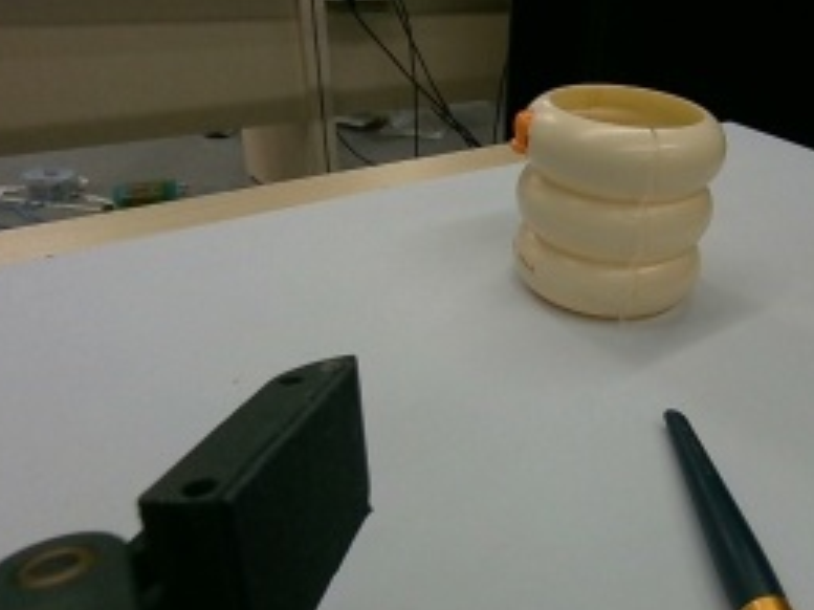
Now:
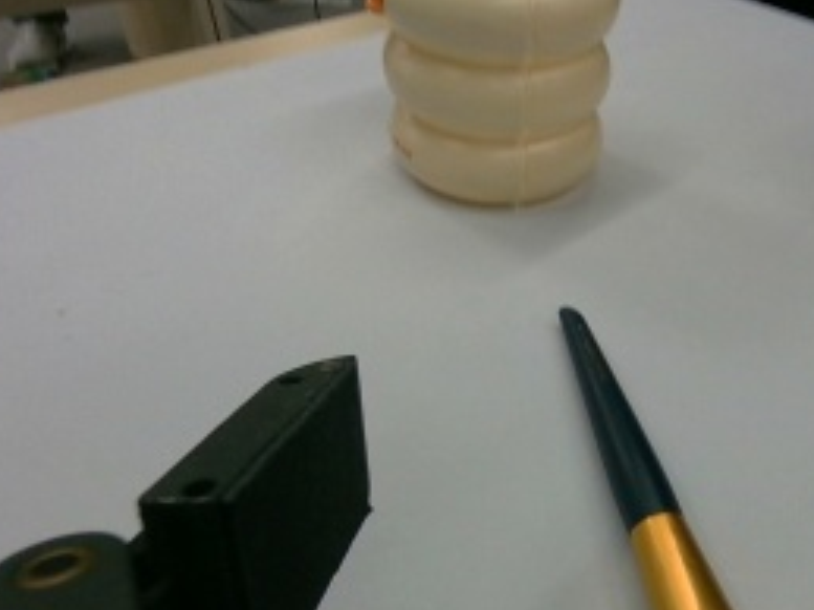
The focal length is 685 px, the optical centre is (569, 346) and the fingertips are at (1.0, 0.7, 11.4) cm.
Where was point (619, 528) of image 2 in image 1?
[721, 600]
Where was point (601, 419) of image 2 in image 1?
[708, 512]
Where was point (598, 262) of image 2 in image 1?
[698, 373]
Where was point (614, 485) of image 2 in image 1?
[719, 567]
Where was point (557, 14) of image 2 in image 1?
[674, 161]
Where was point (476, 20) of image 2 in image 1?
[605, 161]
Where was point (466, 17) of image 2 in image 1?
[597, 158]
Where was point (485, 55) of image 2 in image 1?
[609, 190]
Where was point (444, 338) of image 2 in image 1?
[559, 429]
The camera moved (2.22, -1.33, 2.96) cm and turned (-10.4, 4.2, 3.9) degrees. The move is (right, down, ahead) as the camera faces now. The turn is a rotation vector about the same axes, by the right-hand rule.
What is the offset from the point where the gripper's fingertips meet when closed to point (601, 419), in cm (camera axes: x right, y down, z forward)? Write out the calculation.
Match in image 1: (708, 512)
Lens distortion: small
With the camera's turn undone = (708, 512) rotated by (10.4, -4.2, -3.9) degrees = (660, 376)
Parallax in x = 660 - 601 = 59 px
Pixels from centre = 660 - 569 = 91 px
Depth = (focal length × move right - pixels from centre × move ahead) / parallax = (685 × 2.22 - 91 × 2.96) / 59 = (1520.7 - 269.36) / 59 = 1251.34 / 59 = 21.2 cm
Right of the camera = (x - centre x) × depth / focal length = (601 - 569) × 21.2 / 685 = 1.0 cm
Down from the camera = (y - centre y) × depth / focal length = (419 - 346) × 21.2 / 685 = 2.3 cm
From the fingertips = (right, down, depth) - fingertips = (1.0, 2.3, 21.2) - (1.0, 0.7, 11.4) = (0.0, 1.6, 9.8) cm
Is that point where the fingertips would close? no
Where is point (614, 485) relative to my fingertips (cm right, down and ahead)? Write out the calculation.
Match in image 1: (719, 567)
Lens distortion: small
With the camera's turn undone = (719, 567) rotated by (10.4, -4.2, -3.9) degrees = (672, 426)
Parallax in y = 426 - 485 = -59 px
Pixels from centre = 426 - 346 = 80 px
Depth = (focal length × move down - pixels from centre × move ahead) / parallax = (685 × (-1.33) - 80 × 2.96) / (-59) = (-911.05 - 236.8) / (-59) = -1147.85 / (-59) = 19.5 cm
Right of the camera = (x - centre x) × depth / focal length = (614 - 569) × 19.5 / 685 = 1.3 cm
Down from the camera = (y - centre y) × depth / focal length = (485 - 346) × 19.5 / 685 = 4.0 cm
From the fingertips = (right, down, depth) - fingertips = (1.3, 4.0, 19.5) - (1.0, 0.7, 11.4) = (0.3, 3.3, 8.1) cm
Is that point where the fingertips would close? no
